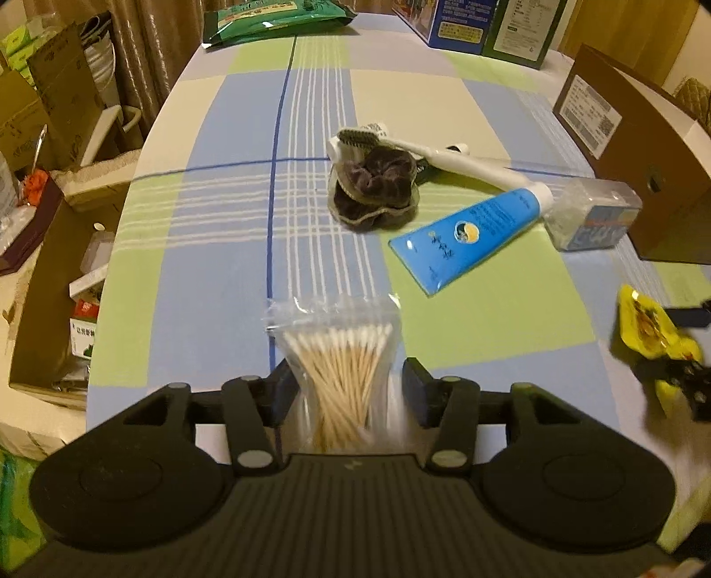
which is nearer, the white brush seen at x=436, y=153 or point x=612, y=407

Looks like point x=612, y=407.

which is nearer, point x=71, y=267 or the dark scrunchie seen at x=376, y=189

Looks like the dark scrunchie seen at x=376, y=189.

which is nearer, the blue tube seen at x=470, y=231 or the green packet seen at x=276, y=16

Looks like the blue tube.

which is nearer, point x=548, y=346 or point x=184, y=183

Looks like point x=548, y=346.

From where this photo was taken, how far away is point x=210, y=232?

Its depth is about 207 mm.

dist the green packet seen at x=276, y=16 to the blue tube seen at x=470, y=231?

About 409 mm, straight-line.

